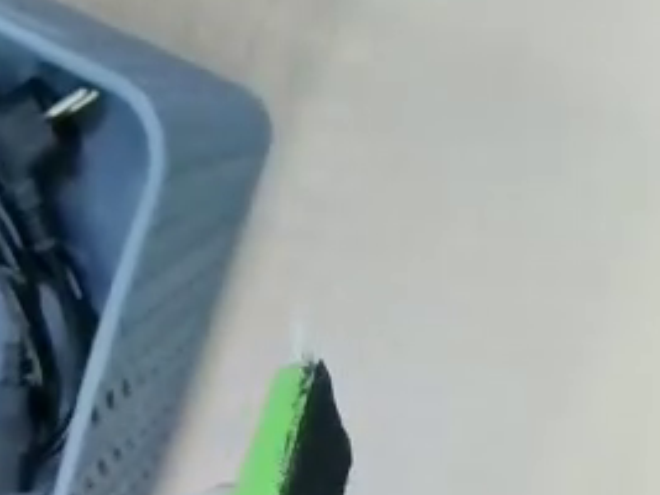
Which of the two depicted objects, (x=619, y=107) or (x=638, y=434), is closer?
(x=619, y=107)

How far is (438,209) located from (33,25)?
171 millimetres

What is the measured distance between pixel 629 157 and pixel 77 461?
0.225 metres

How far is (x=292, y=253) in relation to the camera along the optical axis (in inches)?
14.48

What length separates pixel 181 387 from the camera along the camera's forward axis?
1.240ft

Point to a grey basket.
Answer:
(198, 196)

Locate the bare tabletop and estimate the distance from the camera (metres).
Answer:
(646, 18), 0.314 metres

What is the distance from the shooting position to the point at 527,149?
0.336 meters

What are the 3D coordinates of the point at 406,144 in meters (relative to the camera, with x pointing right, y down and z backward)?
(0.030, -0.040, -0.347)

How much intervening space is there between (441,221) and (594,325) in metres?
0.074

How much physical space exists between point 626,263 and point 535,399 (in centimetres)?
6.7

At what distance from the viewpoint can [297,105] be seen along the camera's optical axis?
0.355 m

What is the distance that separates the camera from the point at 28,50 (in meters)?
0.377

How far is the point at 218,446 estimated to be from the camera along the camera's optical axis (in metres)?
0.395

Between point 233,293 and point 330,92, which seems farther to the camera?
point 233,293

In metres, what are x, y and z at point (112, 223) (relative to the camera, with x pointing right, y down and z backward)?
(-0.095, -0.009, -0.382)

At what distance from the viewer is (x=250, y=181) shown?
0.353m

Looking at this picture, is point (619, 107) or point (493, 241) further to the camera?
point (493, 241)

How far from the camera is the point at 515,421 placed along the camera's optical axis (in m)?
0.359
